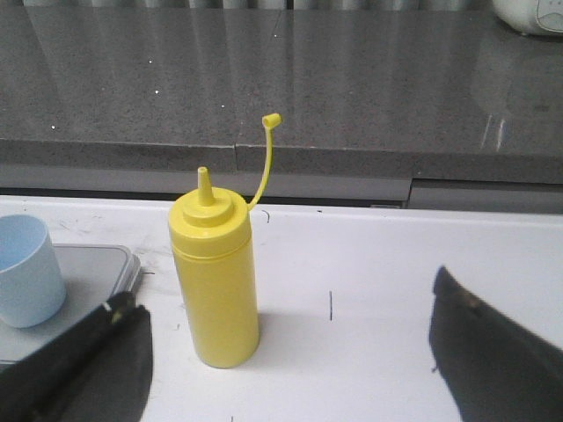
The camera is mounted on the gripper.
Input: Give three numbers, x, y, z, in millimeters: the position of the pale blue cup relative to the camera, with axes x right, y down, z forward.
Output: (-201, 69, 356)
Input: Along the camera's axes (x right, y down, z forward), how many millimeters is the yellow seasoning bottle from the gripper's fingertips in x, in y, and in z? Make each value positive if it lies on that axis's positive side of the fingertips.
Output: (-53, -19, 189)
